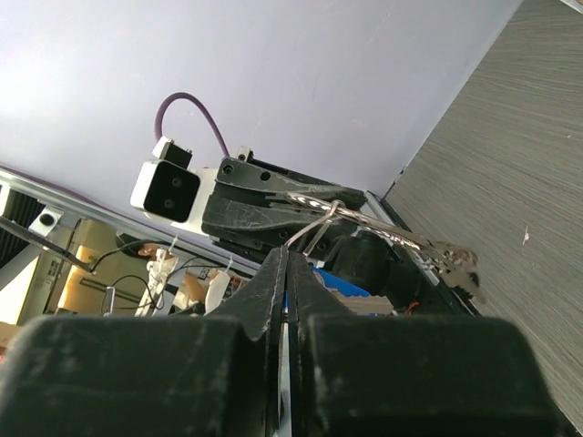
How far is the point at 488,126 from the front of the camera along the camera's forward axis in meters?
0.531

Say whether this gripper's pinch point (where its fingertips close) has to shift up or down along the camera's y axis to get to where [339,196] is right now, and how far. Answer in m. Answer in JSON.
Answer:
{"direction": "up", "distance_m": 0.030}

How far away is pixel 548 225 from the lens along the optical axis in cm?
38.1

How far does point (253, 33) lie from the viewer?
24.81 inches

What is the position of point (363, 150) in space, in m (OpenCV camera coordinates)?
(0.150, -0.143, 0.754)

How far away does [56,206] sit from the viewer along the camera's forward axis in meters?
0.712

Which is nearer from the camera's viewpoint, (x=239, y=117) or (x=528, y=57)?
(x=528, y=57)

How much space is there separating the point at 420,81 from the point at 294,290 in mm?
708

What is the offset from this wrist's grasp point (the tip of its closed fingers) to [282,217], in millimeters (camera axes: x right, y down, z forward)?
(-4, -19, 84)

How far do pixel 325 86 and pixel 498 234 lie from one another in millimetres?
418

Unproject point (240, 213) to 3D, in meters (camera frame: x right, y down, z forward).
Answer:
(-0.037, -0.003, 0.255)

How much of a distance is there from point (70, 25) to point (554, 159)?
0.744 m

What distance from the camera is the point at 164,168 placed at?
26.9cm

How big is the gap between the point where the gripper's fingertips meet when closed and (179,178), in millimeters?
163

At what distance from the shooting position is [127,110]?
665 millimetres

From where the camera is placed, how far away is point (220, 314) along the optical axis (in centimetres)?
8.0

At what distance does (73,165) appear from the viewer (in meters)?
0.703

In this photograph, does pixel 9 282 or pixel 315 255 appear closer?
pixel 315 255

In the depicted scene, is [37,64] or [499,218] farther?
[37,64]

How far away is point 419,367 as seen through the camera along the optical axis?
32mm

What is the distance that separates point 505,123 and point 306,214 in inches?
16.87

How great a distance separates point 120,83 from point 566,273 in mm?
717

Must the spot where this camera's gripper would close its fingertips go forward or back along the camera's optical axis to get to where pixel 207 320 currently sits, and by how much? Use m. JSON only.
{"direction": "back", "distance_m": 0.115}

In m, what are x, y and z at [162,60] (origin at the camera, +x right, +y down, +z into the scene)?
(-0.233, -0.282, 0.632)

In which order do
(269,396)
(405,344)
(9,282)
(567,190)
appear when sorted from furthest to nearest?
(9,282), (567,190), (269,396), (405,344)

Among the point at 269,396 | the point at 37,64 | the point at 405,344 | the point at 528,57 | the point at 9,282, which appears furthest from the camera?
the point at 9,282

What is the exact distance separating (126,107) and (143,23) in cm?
15.1
